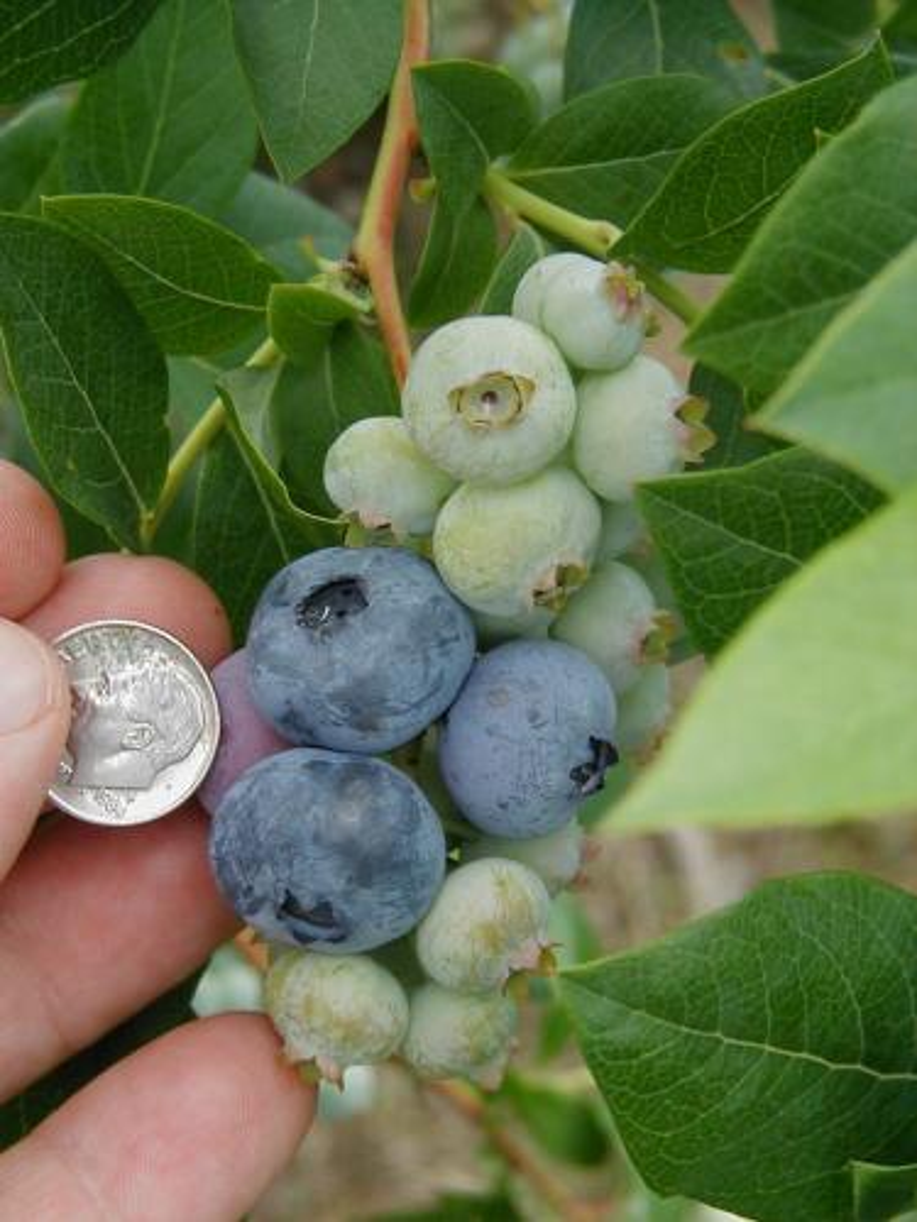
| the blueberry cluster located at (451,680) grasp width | 3.6 centimeters |
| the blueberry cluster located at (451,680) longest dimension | 7.4 centimeters |
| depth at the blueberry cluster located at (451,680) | 22.8 centimeters |
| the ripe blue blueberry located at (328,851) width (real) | 2.0 centimeters |
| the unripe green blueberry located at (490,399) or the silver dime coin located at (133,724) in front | the unripe green blueberry |
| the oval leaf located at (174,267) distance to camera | 25.7 centimeters |
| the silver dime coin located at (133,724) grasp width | 2.0 centimeters |
